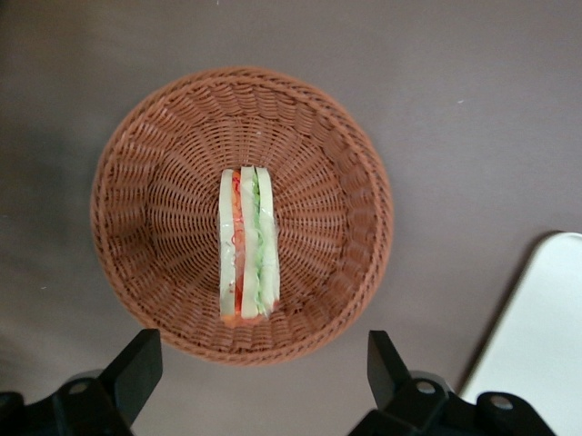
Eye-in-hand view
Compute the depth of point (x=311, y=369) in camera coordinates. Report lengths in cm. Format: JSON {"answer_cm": 42.4}
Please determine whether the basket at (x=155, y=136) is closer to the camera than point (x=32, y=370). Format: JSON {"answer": true}
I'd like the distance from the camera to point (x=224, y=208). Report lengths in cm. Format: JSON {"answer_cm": 32.4}
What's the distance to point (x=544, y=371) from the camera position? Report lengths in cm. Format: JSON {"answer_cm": 41.0}
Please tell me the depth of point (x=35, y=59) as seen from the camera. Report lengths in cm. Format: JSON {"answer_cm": 36.6}
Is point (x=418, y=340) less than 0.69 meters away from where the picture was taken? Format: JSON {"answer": true}
